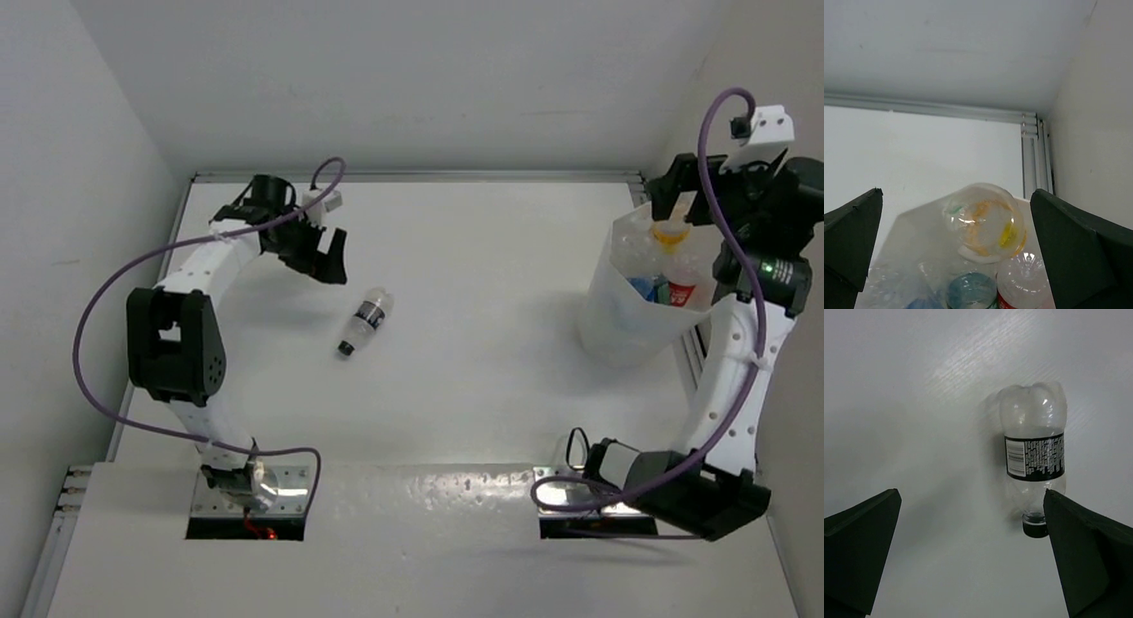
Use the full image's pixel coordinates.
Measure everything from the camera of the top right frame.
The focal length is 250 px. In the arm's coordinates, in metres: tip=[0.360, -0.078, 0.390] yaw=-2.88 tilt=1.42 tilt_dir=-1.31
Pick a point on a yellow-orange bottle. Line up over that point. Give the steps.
Yellow-orange bottle: pixel (985, 222)
Spot straight below the gripper: (954, 248)
Gap right in the image: about 0.032 m
Gap up in the image: about 0.022 m
Image right, in the arm's axes = (cos(yaw), sin(yaw)) = (cos(-2.88), sin(-2.88)) = (-0.966, -0.259)
Image up, in the arm's axes = (-sin(yaw), cos(yaw)) = (0.259, -0.966)
Move = gap right * image right + gap up * image up = 0.032 * (-0.966, -0.259) + 0.022 * (0.259, -0.966) = (-0.025, -0.030) m
Goal = tip + move = (0.360, -0.078) + (-0.025, -0.030) = (0.335, -0.108) m
Distance to move = sqrt((-0.025)^2 + (-0.030)^2) = 0.039 m
Lined up before the move (within 0.02 m)? 0.039 >= 0.02, so no
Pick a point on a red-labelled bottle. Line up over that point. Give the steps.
Red-labelled bottle: pixel (1024, 283)
Spot straight below the gripper: (954, 248)
Gap right in the image: about 0.081 m
Gap up in the image: about -0.029 m
Image right, in the arm's axes = (cos(yaw), sin(yaw)) = (cos(-2.88), sin(-2.88)) = (-0.966, -0.259)
Image up, in the arm's axes = (-sin(yaw), cos(yaw)) = (0.259, -0.966)
Move = gap right * image right + gap up * image up = 0.081 * (-0.966, -0.259) + (-0.029) * (0.259, -0.966) = (-0.086, 0.007) m
Goal = tip + move = (0.360, -0.078) + (-0.086, 0.007) = (0.274, -0.071) m
Distance to move = sqrt((-0.086)^2 + 0.007^2) = 0.086 m
Lined up before the move (within 0.02 m)? 0.086 >= 0.02, so no
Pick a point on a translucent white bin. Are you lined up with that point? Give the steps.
Translucent white bin: pixel (911, 238)
Spot straight below the gripper: (954, 248)
Gap right in the image: about -0.045 m
Gap up in the image: about 0.009 m
Image right, in the arm's axes = (cos(yaw), sin(yaw)) = (cos(-2.88), sin(-2.88)) = (-0.966, -0.259)
Image up, in the arm's axes = (-sin(yaw), cos(yaw)) = (0.259, -0.966)
Move = gap right * image right + gap up * image up = -0.045 * (-0.966, -0.259) + 0.009 * (0.259, -0.966) = (0.046, 0.003) m
Goal = tip + move = (0.360, -0.078) + (0.046, 0.003) = (0.406, -0.075) m
Distance to move = sqrt(0.046^2 + 0.003^2) = 0.046 m
Lined up (within 0.02 m)? 0.046 >= 0.02, so no
